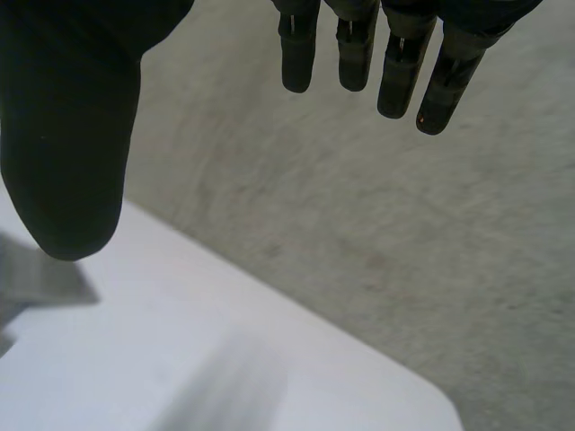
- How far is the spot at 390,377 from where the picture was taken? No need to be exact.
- ~64 cm
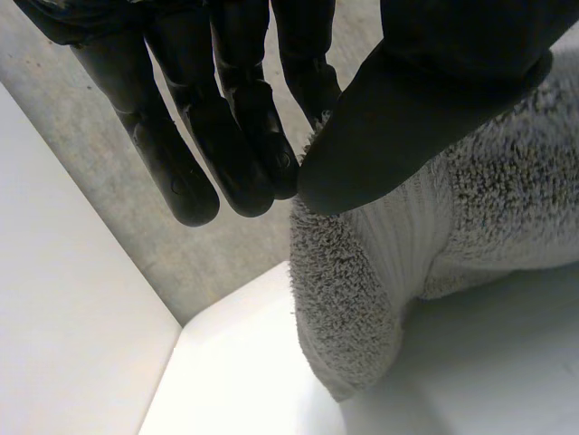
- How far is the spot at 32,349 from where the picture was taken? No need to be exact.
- ~39 cm
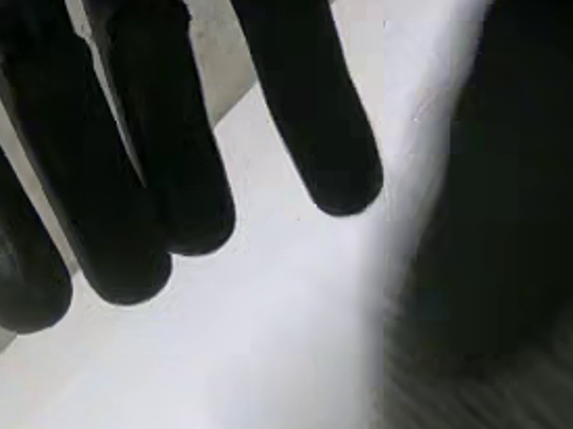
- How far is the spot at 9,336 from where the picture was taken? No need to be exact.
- ~57 cm
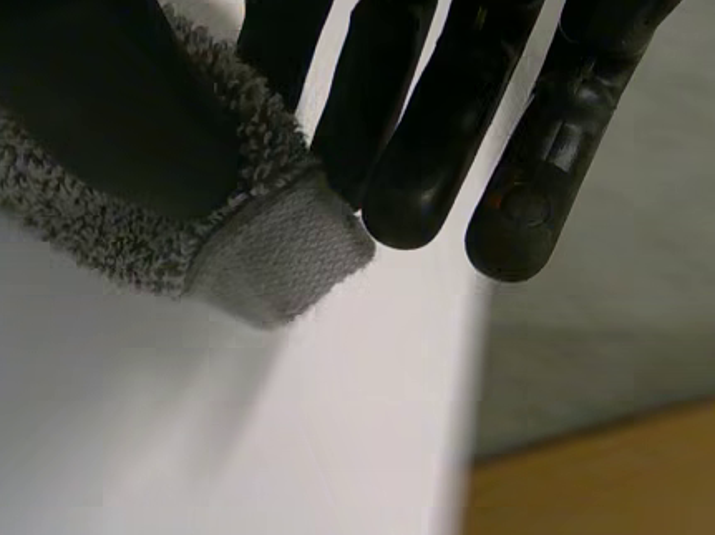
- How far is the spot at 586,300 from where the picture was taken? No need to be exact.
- ~89 cm
